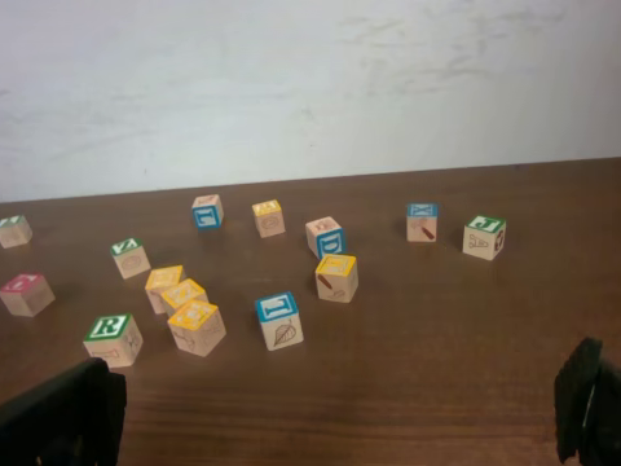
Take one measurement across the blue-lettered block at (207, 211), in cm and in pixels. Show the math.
Physical span ≈ 4.4 cm
Edges: (205, 195), (210, 229)
Span in pixels = sqrt((210 - 205)^2 + (229 - 195)^2) = 34 px
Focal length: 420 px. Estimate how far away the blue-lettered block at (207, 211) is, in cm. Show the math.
Distance = focal length * physical span / span in pixels = 420 * 4.4 / 34 = 54.4 cm
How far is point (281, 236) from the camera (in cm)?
50.0
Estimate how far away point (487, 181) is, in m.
0.57
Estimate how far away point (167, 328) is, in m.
0.38
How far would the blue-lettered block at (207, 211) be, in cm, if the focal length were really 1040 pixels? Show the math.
Distance = focal length * physical span / span in pixels = 1040 * 4.4 / 34 = 134.6 cm
